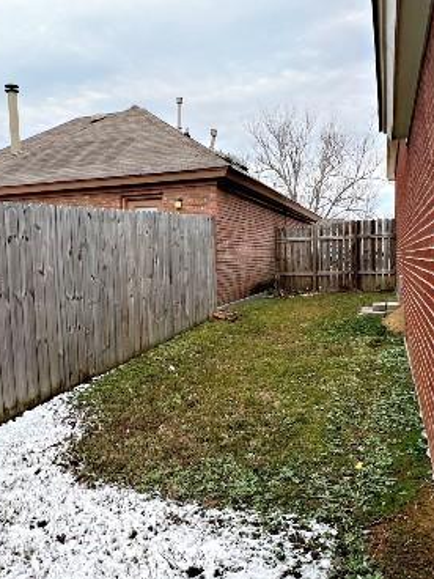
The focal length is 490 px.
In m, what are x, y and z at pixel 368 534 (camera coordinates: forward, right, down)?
(2.71, 0.81, 1.32)

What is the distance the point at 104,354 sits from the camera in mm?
6369

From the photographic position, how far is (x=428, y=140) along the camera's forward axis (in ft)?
13.0

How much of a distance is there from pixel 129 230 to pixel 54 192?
5.71 m

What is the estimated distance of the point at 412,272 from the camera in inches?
236

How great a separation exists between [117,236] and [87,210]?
797mm

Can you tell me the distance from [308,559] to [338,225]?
1393 cm

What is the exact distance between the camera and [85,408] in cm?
489

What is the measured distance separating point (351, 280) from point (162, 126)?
289 inches

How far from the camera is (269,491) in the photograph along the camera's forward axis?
3.17 metres

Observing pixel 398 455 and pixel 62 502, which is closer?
pixel 62 502

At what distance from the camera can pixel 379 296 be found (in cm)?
1360

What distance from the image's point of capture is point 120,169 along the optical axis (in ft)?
37.7

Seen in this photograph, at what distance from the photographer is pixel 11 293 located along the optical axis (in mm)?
4745

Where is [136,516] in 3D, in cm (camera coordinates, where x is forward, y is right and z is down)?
(290, -49, 136)

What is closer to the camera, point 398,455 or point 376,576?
point 376,576

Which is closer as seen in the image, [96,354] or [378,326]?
[96,354]

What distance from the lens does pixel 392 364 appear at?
6.26 meters

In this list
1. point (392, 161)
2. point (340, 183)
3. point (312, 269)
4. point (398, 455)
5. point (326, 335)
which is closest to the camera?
point (398, 455)

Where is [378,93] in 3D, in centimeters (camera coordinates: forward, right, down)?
(620, 192, -237)

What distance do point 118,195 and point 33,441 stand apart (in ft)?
27.2

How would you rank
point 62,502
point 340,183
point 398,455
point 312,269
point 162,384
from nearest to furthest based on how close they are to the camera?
point 62,502 < point 398,455 < point 162,384 < point 312,269 < point 340,183

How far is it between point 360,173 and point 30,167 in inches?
889
